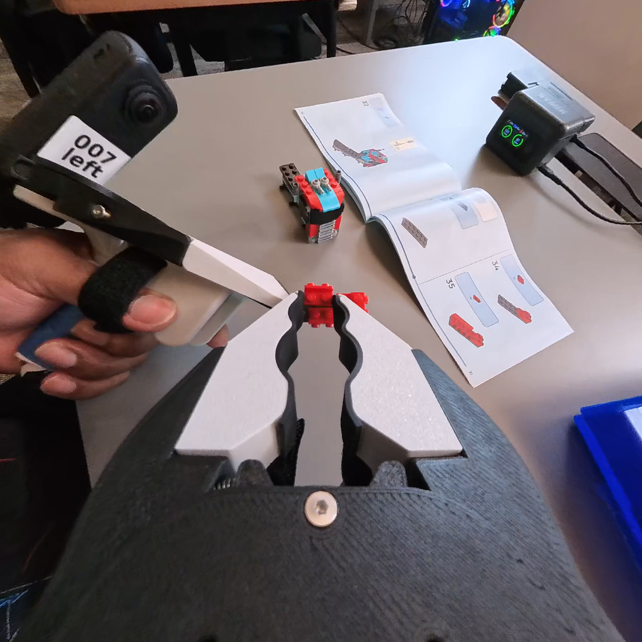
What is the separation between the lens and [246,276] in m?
0.14

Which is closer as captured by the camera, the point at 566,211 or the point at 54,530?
the point at 54,530

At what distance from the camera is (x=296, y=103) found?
352mm

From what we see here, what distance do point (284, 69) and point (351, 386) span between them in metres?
0.48

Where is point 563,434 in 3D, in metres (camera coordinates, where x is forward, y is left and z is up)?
(0.215, -0.192, -0.090)

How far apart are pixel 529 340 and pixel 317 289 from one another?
21.6 cm

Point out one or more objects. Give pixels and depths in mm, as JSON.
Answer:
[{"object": "grey table", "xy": [225, 112], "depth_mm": 330}, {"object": "open instruction booklet", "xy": [454, 250], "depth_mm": 264}, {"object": "red brick", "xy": [319, 295], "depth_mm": 151}, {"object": "part-built truck cab", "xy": [315, 204], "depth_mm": 227}]

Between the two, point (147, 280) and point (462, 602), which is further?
point (147, 280)

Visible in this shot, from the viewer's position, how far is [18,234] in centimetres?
12.6

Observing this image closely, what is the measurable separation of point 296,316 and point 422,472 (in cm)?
7.7

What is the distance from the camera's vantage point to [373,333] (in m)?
0.10

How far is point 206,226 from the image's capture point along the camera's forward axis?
10.28 inches

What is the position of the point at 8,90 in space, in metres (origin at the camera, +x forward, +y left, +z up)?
(1.467, 1.668, 1.232)

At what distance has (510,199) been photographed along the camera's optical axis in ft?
1.06

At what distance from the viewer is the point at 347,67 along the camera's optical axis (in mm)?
398

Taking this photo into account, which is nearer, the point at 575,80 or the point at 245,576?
the point at 245,576

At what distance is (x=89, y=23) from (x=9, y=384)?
3.103 feet

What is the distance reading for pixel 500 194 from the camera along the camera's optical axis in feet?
1.06
